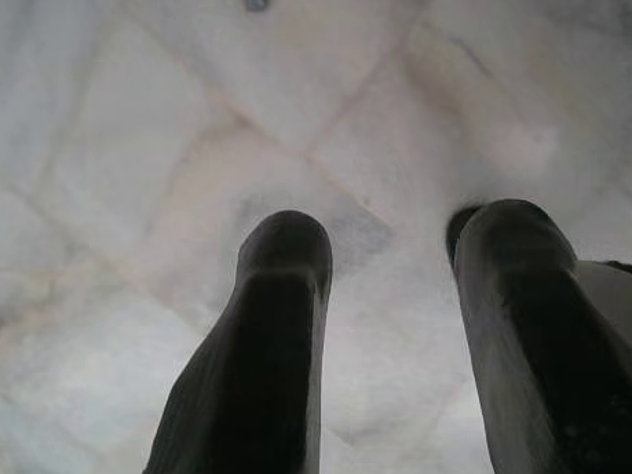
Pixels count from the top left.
What's the length of the vector from the floor seen at (73, 163) to pixel (165, 312), in centimetres? Just the number.
20.0

What's the length of the vector from pixel (59, 312) to pixel (88, 58), in centimetres? Just the number.
29.8

What's the length of the vector from pixel (68, 68) to pixel (289, 161), in centimetres? Just the number.
27.7

What's the length of the vector from pixel (251, 109) to pixel (37, 436), in centimetres? Just the number.
48.4

Can you tell how far pixel (289, 161) is from the camera, in centimetres? Just the number.
61.3

Depth estimate for the floor seen at (73, 163), please. (in centimetres) Just the number.
65.7

How far is pixel (37, 436) from me, looking through this camera, in centimetres? Just the number.
72.5

